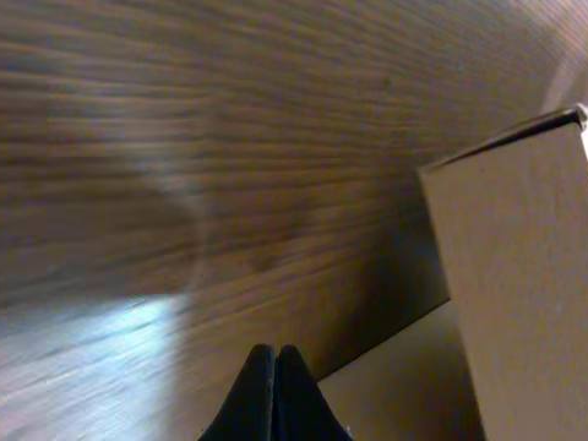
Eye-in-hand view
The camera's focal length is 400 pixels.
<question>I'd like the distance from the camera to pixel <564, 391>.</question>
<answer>Approximately 9.7 centimetres</answer>
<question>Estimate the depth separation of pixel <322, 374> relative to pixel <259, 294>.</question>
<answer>Approximately 6.3 centimetres</answer>
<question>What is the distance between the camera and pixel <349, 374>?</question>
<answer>Approximately 19.0 centimetres</answer>
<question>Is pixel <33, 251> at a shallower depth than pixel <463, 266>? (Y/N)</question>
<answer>Y</answer>
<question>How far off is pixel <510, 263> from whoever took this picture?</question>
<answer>Approximately 10.3 centimetres</answer>
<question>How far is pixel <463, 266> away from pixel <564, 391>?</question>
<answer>Approximately 3.7 centimetres</answer>
